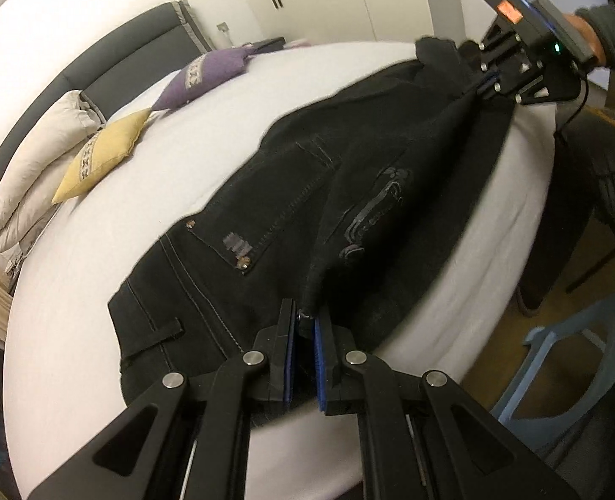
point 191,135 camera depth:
54 cm
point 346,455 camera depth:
12 cm
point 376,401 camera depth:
6 cm
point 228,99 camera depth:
63 cm
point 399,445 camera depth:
4 cm
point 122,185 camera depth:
54 cm
